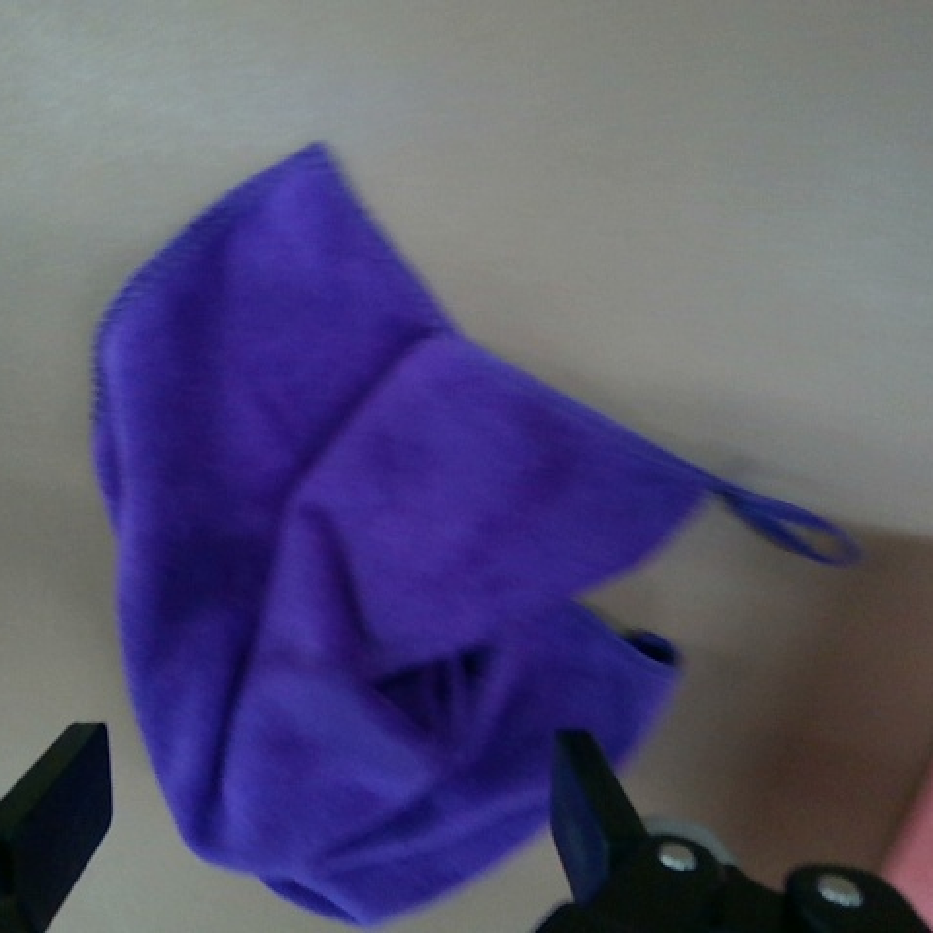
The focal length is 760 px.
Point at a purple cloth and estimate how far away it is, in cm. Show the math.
Location: (364, 516)
Opposite edges: (177, 818), (512, 367)
Span in the image = sqrt((512 - 177)^2 + (818 - 367)^2) = 562 px
True span: about 16.8 cm
Depth = focal length * true span / span in the image = 760 * 16.8 / 562 = 22.7 cm
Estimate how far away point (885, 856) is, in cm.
26.1
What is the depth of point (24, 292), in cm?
22.4
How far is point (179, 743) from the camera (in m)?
0.23
